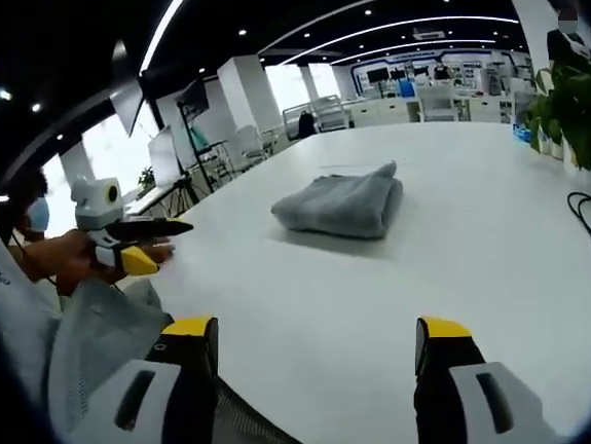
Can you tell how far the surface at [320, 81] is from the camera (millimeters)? 5755 mm
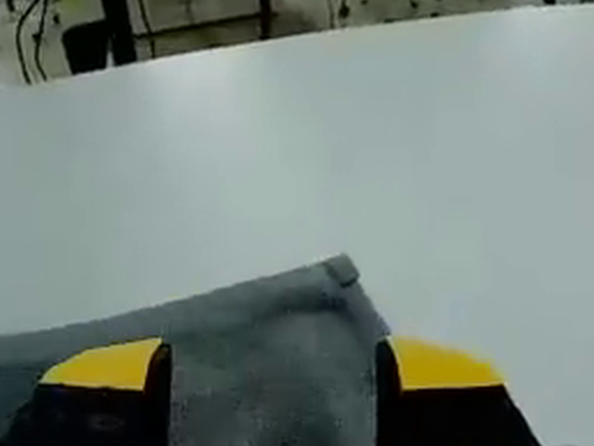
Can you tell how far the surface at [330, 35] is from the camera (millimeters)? 445 mm
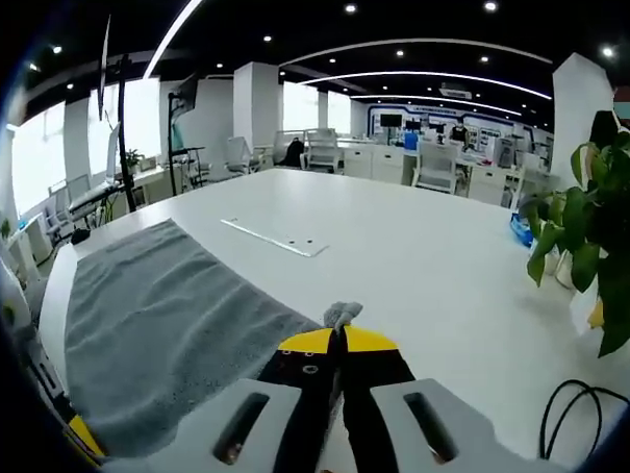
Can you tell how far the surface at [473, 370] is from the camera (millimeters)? 148 mm
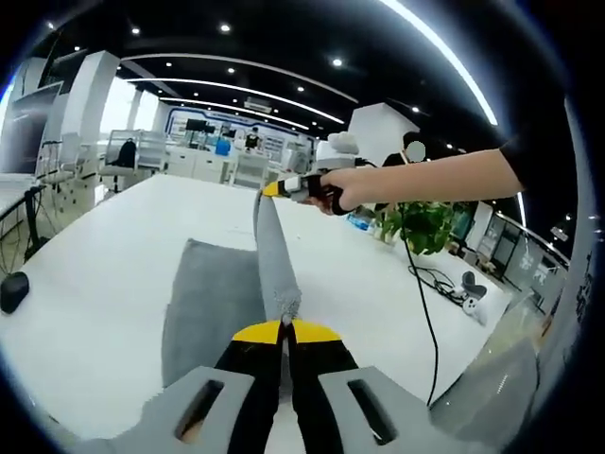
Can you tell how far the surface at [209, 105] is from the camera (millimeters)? 5146 mm
